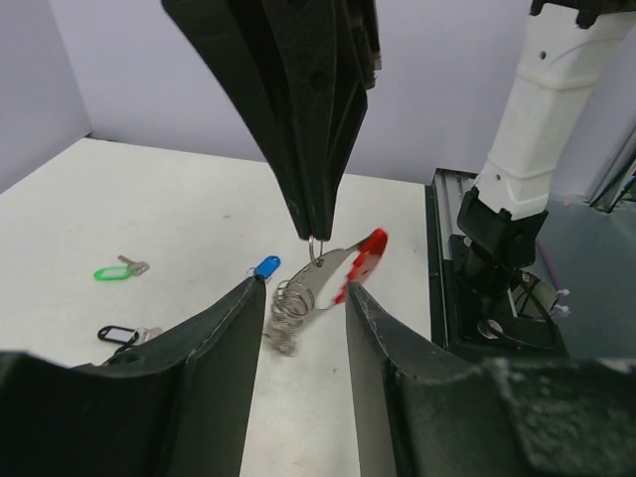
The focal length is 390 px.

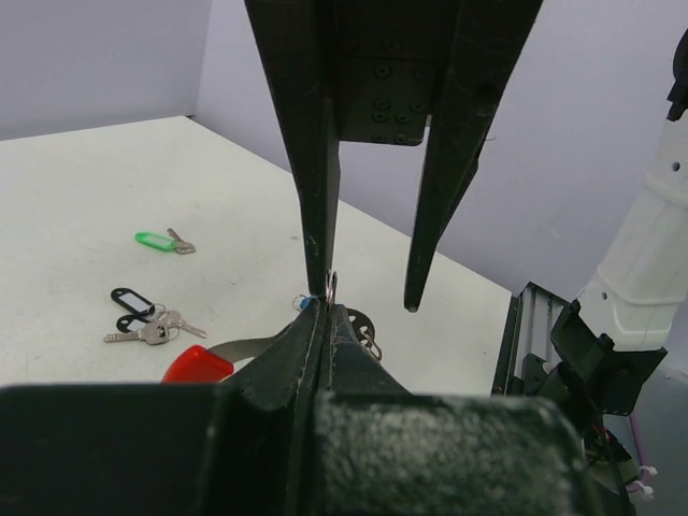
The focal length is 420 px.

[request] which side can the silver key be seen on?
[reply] Left.
